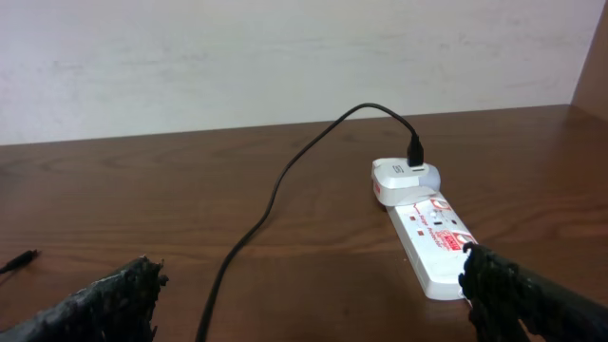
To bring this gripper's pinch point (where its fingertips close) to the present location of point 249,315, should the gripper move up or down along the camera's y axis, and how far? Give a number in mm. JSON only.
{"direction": "down", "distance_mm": 92}

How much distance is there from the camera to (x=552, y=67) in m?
0.583

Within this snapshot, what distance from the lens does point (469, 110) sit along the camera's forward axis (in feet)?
2.030

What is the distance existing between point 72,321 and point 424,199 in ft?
1.084

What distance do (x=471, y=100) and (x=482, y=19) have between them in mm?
148

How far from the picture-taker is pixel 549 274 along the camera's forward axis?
27.8cm

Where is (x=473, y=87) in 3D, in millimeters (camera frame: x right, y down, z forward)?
(338, -160, 600)

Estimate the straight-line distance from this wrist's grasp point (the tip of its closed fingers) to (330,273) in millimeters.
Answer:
215

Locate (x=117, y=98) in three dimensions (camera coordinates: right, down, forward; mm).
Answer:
(-351, -136, 584)

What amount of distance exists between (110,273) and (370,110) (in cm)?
50.5

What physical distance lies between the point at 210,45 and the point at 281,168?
26.5 centimetres

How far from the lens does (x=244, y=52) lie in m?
0.552

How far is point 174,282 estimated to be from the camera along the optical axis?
30.1 centimetres

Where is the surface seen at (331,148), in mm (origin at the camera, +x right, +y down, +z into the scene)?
(50, -34, 512)

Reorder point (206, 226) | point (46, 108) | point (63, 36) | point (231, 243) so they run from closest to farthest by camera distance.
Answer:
1. point (231, 243)
2. point (206, 226)
3. point (63, 36)
4. point (46, 108)

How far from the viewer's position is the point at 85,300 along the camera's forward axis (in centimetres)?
6.6

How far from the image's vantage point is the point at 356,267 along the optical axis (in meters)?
0.302

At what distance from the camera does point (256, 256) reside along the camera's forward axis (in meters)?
0.322

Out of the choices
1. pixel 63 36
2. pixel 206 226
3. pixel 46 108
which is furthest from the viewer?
pixel 46 108

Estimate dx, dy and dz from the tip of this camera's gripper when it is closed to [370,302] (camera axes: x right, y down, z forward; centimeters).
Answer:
(6.1, 8.1, 17.2)

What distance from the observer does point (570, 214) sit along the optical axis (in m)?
0.340

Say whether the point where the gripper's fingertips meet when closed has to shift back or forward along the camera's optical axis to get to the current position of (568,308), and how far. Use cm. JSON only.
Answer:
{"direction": "back", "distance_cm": 3.2}

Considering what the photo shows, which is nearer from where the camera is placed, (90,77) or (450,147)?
(450,147)

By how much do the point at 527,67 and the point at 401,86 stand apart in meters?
0.241

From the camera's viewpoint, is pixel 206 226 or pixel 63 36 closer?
pixel 206 226

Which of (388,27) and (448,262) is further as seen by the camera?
(388,27)

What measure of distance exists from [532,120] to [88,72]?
0.811 m
